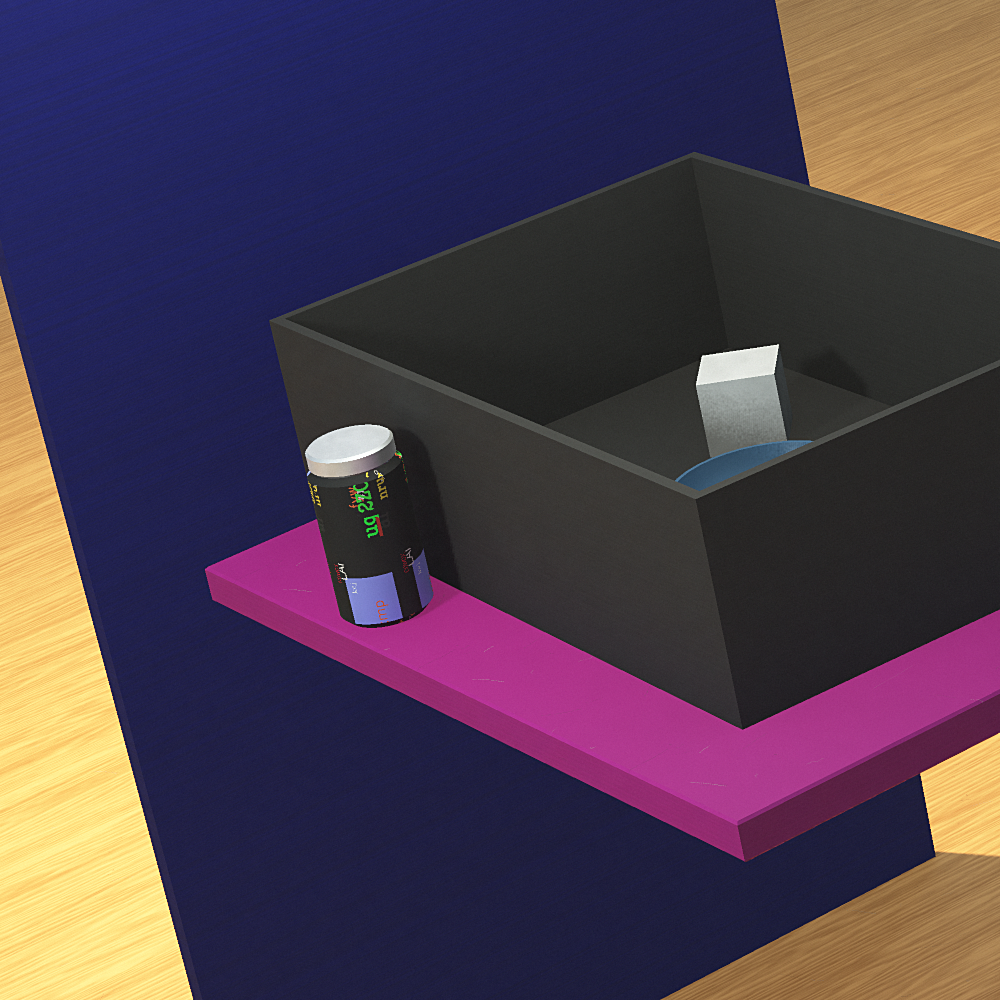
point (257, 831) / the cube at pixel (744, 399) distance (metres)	0.6
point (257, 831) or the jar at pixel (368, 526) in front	jar at pixel (368, 526)
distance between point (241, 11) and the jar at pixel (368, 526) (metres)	0.6
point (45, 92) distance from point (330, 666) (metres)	0.6
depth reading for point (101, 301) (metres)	3.4
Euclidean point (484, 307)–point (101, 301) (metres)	0.3
